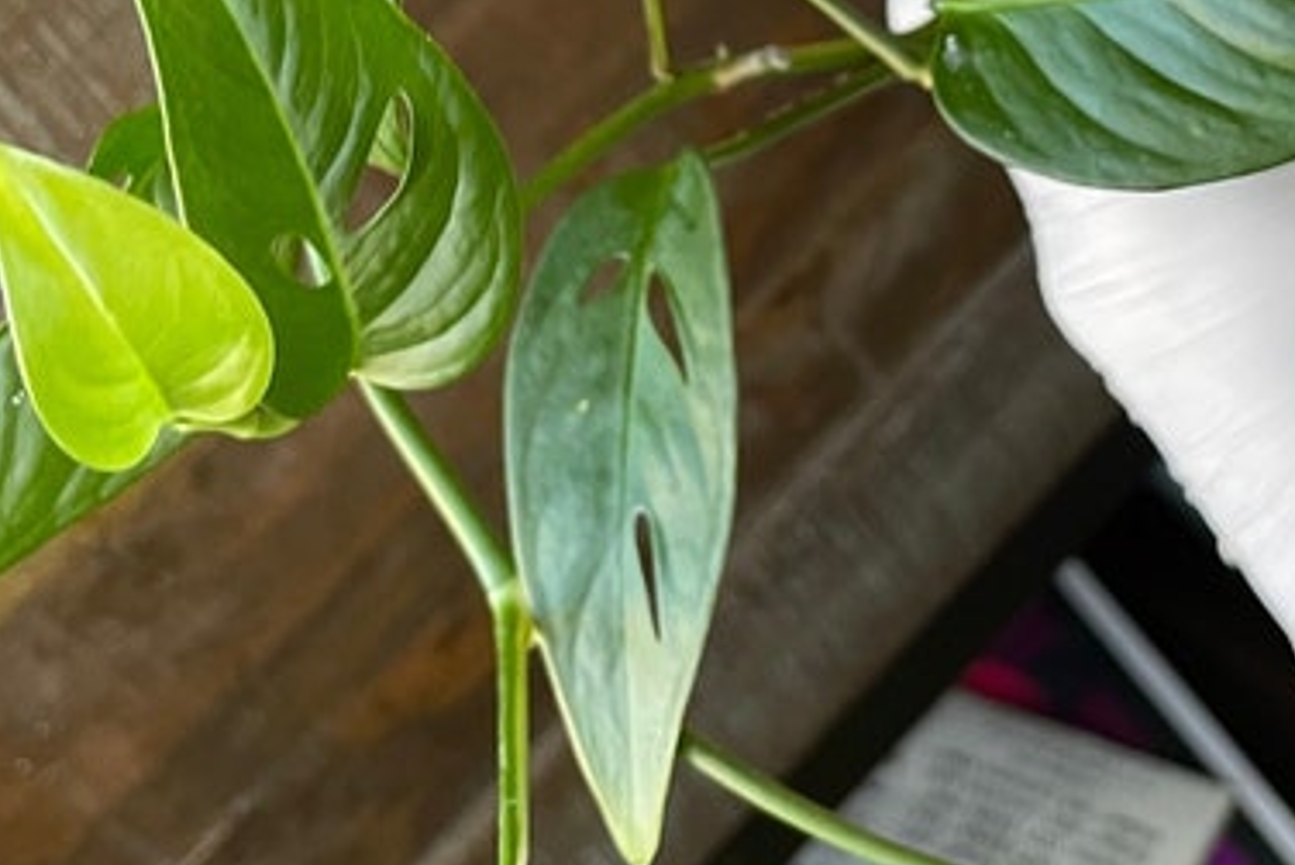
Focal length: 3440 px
The distance between the lens and the leaf with holes at (x=625, y=473) is 461 millimeters.
The distance between the lens and the point at (x=297, y=639) is 582 millimeters.
The distance between the lens and the point at (x=1189, y=67) is 430 millimeters.
The distance between the lens and the point at (x=25, y=112) is 517 millimeters.
The distance between the lens and the point at (x=1079, y=632) is 697 millimeters.
In the real scene, the leaf with holes at (x=625, y=473) and the point at (x=1189, y=67) are separated by 96 millimeters, point to point.
